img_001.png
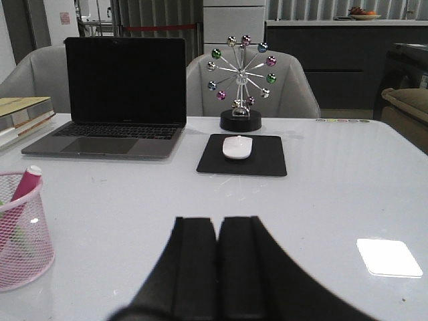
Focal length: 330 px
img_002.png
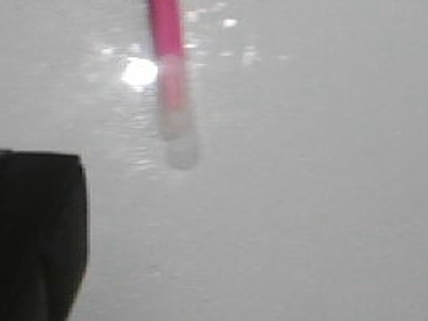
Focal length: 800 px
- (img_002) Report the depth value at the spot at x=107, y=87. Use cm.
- Somewhere near 38.4 cm.
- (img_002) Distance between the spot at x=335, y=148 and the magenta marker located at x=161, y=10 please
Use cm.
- The distance is about 10.6 cm.
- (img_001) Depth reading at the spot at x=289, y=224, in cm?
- I'd say 45.3 cm.
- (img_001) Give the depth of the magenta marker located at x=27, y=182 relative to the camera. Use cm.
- Close to 34.1 cm.
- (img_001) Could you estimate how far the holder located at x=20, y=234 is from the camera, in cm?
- The depth is 33.8 cm.
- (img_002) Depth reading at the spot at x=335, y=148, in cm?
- Roughly 36.1 cm from the viewpoint.
